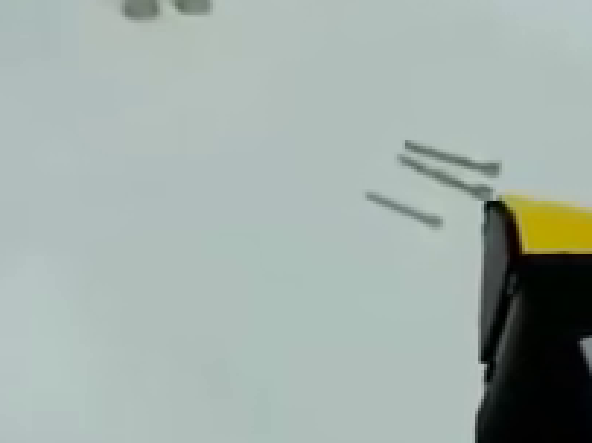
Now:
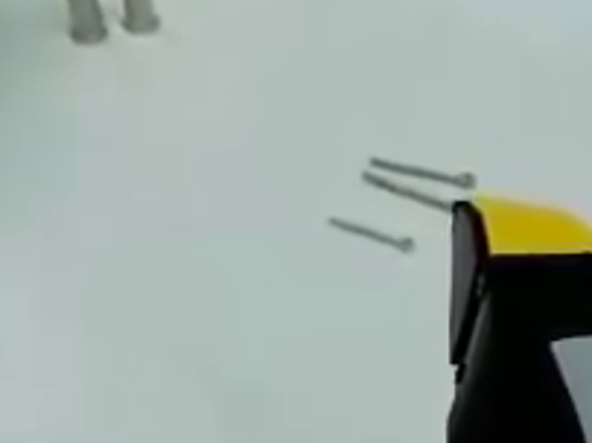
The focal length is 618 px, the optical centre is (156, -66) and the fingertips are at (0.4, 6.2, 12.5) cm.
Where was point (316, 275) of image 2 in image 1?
[349, 258]
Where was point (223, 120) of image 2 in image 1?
[268, 99]
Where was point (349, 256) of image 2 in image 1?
[382, 234]
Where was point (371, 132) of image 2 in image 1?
[407, 119]
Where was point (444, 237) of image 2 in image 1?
[475, 226]
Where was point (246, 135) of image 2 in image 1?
[289, 113]
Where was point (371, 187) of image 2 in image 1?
[405, 169]
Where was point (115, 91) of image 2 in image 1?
[163, 66]
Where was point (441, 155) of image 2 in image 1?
[473, 142]
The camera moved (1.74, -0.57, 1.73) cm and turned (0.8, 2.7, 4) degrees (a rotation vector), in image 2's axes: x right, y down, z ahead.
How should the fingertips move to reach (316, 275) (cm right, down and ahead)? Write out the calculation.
Same point in image 1: (349, 258)
Lens distortion: too large to triangulate
Depth by eye: about 21.1 cm
Right of the camera: about 6.3 cm
Down from the camera: about 13.5 cm
Offset = (right, down, depth) - fingertips = (6.3, 13.5, 21.1) - (0.4, 6.2, 12.5) = (5.9, 7.3, 8.6) cm
Would the fingertips close on that exact spot? no
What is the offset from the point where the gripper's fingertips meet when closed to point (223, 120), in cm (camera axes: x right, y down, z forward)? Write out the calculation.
Same point in image 1: (268, 99)
Lens distortion: too large to triangulate
Depth by eye: about 31.4 cm
Right of the camera: about 3.5 cm
Down from the camera: about 9.9 cm
Offset = (right, down, depth) - fingertips = (3.5, 9.9, 31.4) - (0.4, 6.2, 12.5) = (3.1, 3.7, 18.9) cm
Would the fingertips close on that exact spot? no
